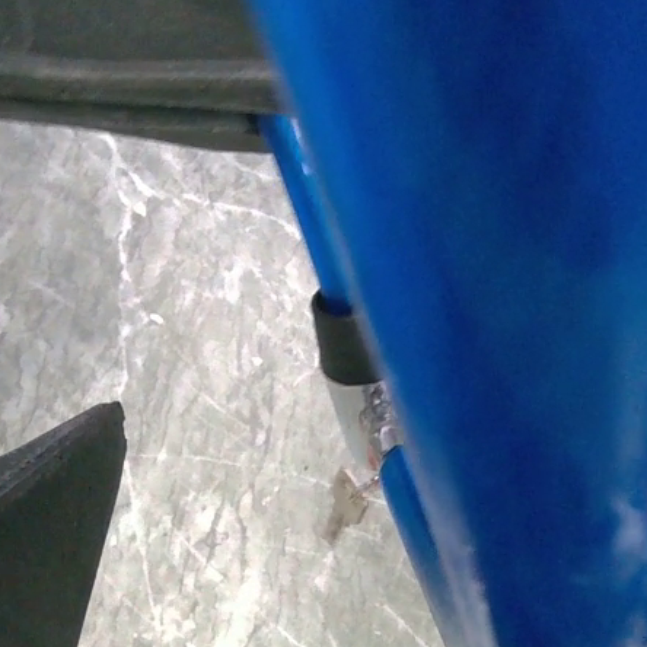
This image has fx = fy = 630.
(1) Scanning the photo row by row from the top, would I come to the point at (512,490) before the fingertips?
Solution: Nope.
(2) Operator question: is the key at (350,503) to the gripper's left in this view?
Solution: Nope.
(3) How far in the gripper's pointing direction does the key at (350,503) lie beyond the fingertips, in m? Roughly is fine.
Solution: 0.09 m.
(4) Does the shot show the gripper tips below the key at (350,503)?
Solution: Nope.
